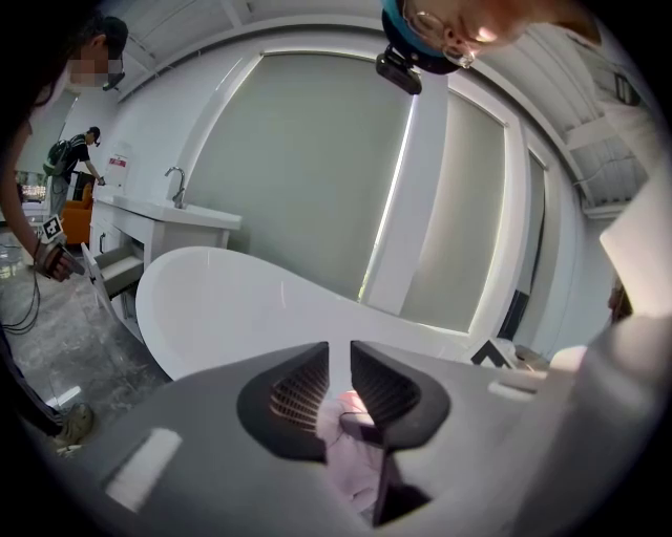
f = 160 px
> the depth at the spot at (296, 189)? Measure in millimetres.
Roughly 910 millimetres.
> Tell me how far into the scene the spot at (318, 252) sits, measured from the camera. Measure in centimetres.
Its depth is about 95.9 centimetres.
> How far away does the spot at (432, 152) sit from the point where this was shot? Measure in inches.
About 29.6 inches from the camera.
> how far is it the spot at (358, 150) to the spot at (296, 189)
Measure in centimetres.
About 47.3 centimetres, straight-line.
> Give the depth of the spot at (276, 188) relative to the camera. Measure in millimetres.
I'd say 908 millimetres.
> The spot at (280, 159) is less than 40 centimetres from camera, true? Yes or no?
no
